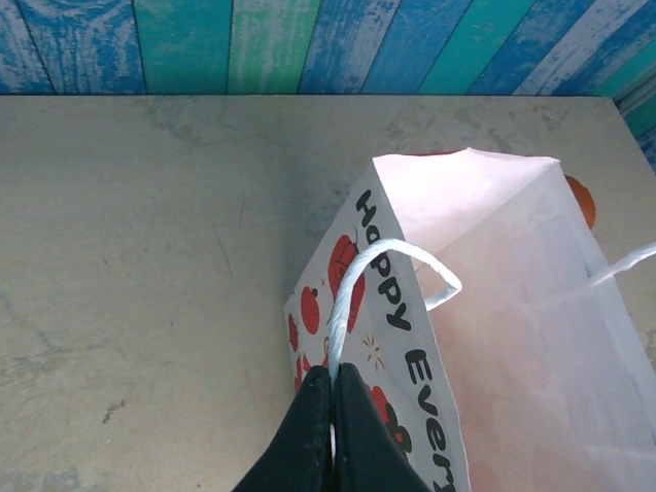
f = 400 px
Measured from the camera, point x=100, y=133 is 16.9in away.
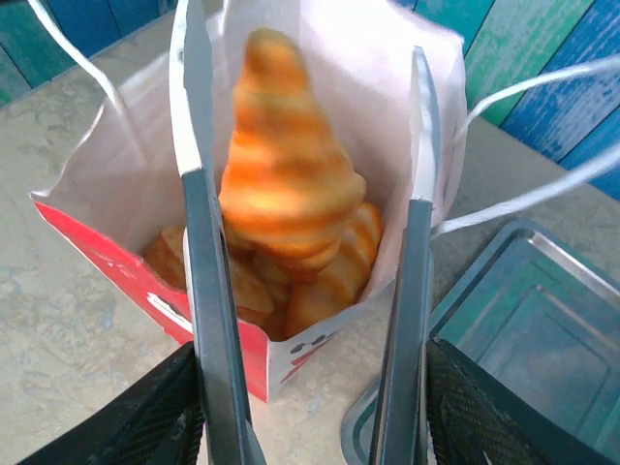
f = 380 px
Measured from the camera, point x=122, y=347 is 14.7in away.
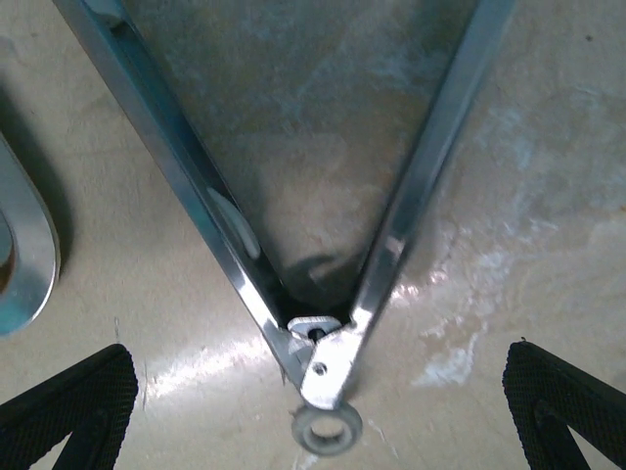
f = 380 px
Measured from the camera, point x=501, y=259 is 5.0in away.
